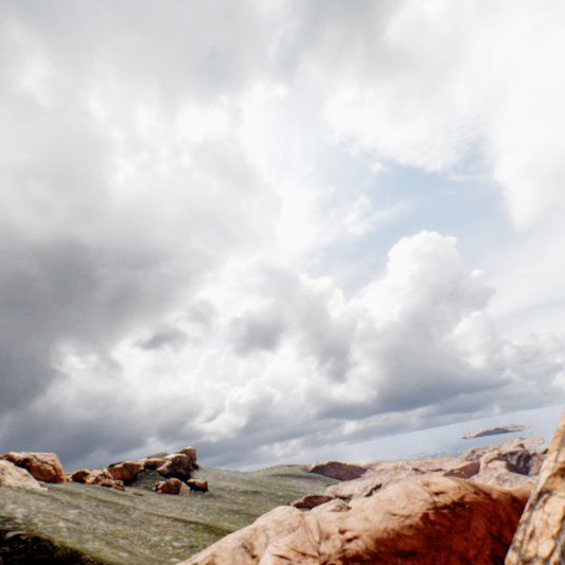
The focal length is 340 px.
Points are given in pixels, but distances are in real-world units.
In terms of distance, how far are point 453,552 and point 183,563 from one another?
44.2 feet

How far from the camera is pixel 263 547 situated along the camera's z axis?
16.6 meters

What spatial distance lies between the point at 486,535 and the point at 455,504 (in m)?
1.63

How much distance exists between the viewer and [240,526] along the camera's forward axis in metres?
62.1

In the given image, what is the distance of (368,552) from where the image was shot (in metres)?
14.6

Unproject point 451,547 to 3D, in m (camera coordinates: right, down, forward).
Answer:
(7.62, 11.98, 14.13)

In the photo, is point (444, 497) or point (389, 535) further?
point (444, 497)

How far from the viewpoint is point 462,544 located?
14149 mm

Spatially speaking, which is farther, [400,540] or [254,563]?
[254,563]

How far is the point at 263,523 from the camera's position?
18.7 meters

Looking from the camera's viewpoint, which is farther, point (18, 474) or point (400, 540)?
point (18, 474)

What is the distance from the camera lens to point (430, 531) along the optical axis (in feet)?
48.0

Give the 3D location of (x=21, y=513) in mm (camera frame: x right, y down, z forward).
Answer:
(-23410, 21021, 30084)

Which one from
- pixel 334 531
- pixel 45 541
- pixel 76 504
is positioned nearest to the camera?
pixel 334 531

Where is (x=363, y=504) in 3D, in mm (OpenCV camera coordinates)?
(4540, 12422, 17859)

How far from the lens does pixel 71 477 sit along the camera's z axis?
72.7 metres

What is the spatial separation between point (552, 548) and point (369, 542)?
337 inches

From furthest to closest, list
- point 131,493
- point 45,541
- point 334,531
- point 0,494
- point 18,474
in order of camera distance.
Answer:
point 131,493
point 18,474
point 0,494
point 45,541
point 334,531

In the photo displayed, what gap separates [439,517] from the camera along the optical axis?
1504 centimetres

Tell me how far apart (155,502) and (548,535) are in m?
77.6

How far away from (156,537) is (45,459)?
111ft

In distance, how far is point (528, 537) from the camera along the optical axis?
32.3 ft

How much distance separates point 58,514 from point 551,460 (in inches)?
2230
